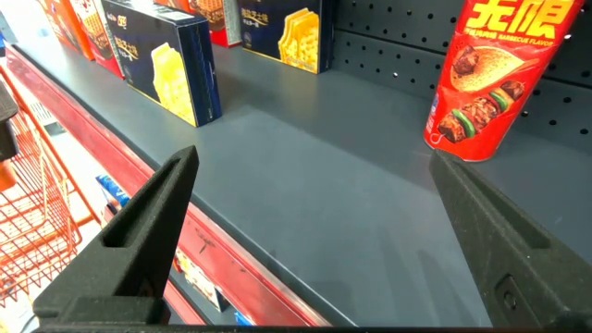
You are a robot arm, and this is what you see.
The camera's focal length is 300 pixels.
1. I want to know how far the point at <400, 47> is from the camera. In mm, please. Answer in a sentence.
The camera is separated from the point at <400, 47> by 442 mm.
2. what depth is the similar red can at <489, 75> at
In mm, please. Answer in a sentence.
The similar red can at <489, 75> is at a depth of 262 mm.
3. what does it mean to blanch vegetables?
boil briefly, then cool in ice water
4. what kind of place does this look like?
a store aisle with shelves
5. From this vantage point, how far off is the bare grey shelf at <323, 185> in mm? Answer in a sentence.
The bare grey shelf at <323, 185> appears at a camera distance of 284 mm.
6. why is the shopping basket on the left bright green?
it isn't green, the wire basket on the left is orange-red.
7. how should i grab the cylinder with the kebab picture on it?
grip it gently around the middle and keep it upright so you don't crush what's inside.
